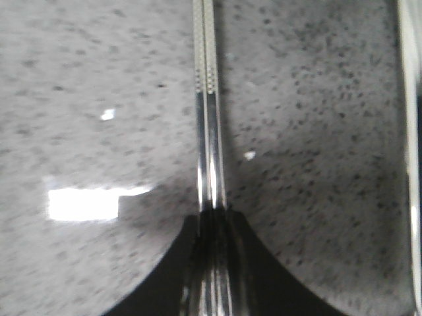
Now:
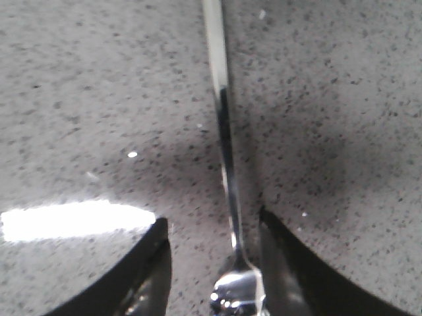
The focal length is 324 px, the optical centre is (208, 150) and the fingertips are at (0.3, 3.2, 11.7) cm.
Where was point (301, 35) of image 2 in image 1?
out of view
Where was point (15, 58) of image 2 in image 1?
[137, 47]
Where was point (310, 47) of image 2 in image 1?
out of view
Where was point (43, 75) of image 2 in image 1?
[171, 72]
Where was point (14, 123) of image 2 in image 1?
[133, 129]
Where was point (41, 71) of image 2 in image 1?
[168, 66]
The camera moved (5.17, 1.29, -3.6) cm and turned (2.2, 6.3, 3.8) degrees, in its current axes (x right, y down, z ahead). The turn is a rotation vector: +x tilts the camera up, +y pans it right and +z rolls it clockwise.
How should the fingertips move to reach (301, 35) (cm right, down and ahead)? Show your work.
In image 1: out of view, so can't triangulate
Estimated depth ≈ 16.8 cm
Right of the camera = (x − centre x) × depth ÷ focal length = (301 − 208) × 16.8 ÷ 324 = 4.8 cm
Down from the camera = (y − centre y) × depth ÷ focal length = (35 − 150) × 16.8 ÷ 324 = -6.0 cm
From the fingertips = (right, down, depth) − fingertips = (4.8, -6.0, 16.8) − (0.3, 3.2, 11.7) = (4.5, -9.2, 5.1) cm
Between the fingers? no
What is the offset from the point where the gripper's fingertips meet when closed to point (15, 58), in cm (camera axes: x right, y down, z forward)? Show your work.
In image 1: (137, 47)
Lens distortion: small
Corrected for the turn = (137, 47) rotated by (-2.2, -6.3, -3.8) degrees = (93, 64)
Disparity in x = 93 − 15 = 78 px
Pixels from centre = 93 − 208 = -115 px
Depth = (focal length × move right − pixels from centre × move ahead) ÷ disparity = (324 × 5.17 − (-115) × (-3.6)) ÷ 78 = (1675.08 − 414) ÷ 78 = 1261.08 ÷ 78 = 16.2 cm
Right of the camera = (x − centre x) × depth ÷ focal length = (15 − 208) × 16.2 ÷ 324 = -9.7 cm
Down from the camera = (y − centre y) × depth ÷ focal length = (58 − 150) × 16.2 ÷ 324 = -4.6 cm
From the fingertips = (right, down, depth) − fingertips = (-9.7, -4.6, 16.2) − (0.3, 3.2, 11.7) = (-10.0, -7.8, 4.5) cm
Between the fingers? no
